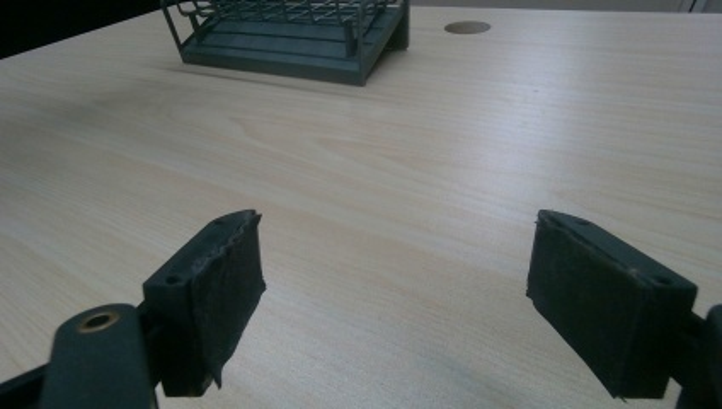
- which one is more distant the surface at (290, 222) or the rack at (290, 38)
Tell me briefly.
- The rack at (290, 38) sits farther back.
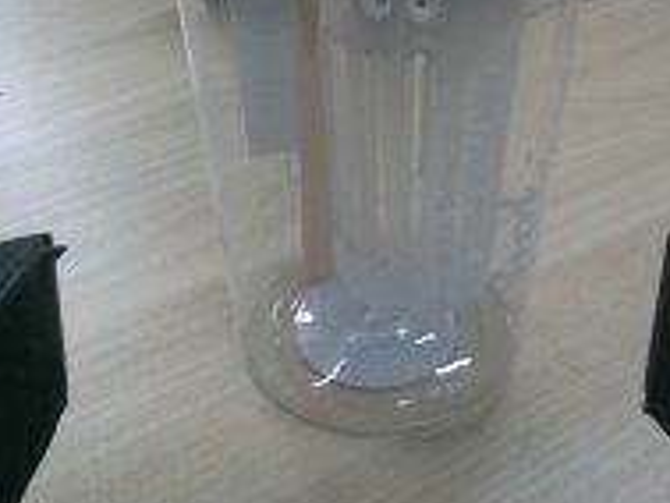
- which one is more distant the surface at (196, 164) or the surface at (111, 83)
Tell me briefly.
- The surface at (111, 83) sits farther back.
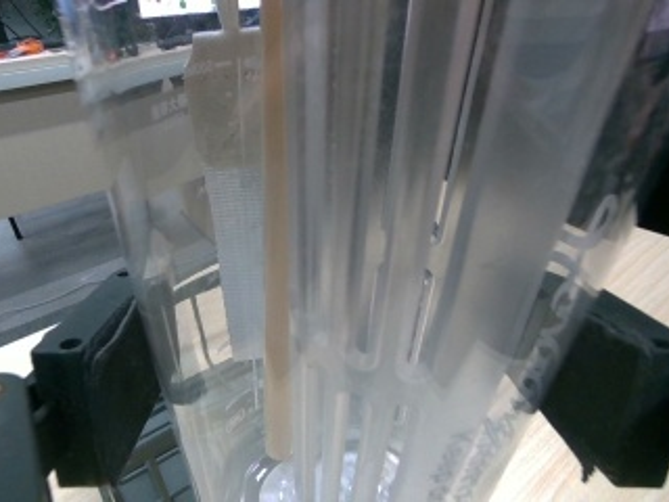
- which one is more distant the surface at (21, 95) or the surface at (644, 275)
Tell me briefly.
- The surface at (21, 95) sits farther back.
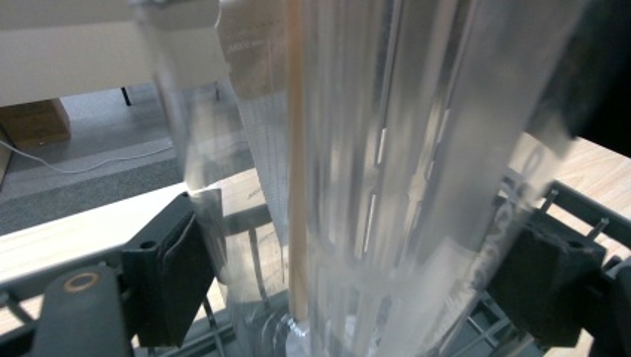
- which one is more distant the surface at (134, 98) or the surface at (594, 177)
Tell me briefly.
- The surface at (134, 98) sits farther back.
